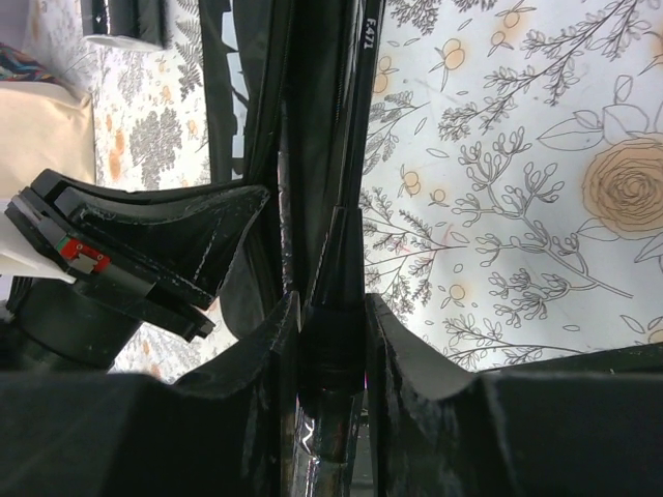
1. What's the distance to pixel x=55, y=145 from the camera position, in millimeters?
541 millimeters.
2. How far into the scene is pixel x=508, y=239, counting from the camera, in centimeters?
20.3 centimeters.
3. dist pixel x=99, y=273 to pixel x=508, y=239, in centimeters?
19.3 centimeters.
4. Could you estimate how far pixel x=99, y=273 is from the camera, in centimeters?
17.7 centimeters.
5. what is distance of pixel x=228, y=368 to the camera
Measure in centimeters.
8.1 centimeters.
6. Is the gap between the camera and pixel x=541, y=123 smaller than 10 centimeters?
No.
